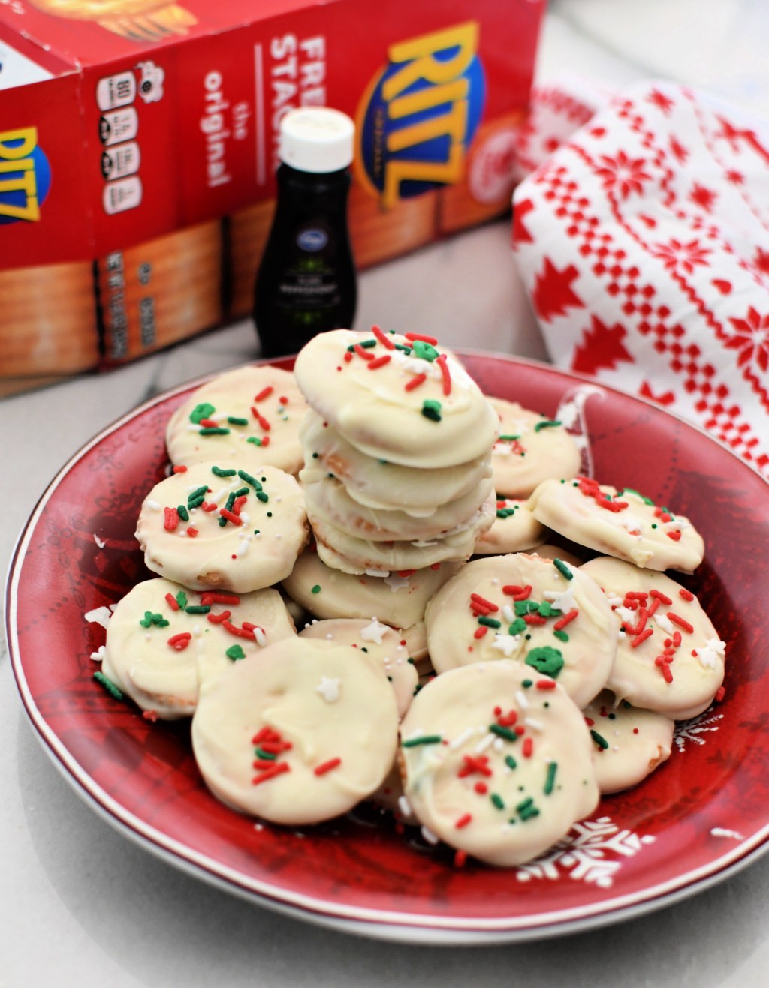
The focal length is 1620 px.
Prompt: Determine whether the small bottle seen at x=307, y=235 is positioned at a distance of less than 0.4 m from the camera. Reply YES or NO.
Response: NO

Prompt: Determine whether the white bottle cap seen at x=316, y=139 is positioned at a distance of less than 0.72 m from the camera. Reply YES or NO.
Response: YES

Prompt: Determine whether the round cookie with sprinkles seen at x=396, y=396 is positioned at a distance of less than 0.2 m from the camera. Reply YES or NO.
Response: NO

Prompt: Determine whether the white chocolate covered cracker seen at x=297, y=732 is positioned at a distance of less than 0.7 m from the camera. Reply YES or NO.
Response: YES

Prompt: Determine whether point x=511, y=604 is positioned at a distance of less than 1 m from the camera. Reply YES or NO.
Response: YES

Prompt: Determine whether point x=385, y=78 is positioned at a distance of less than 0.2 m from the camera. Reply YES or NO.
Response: NO

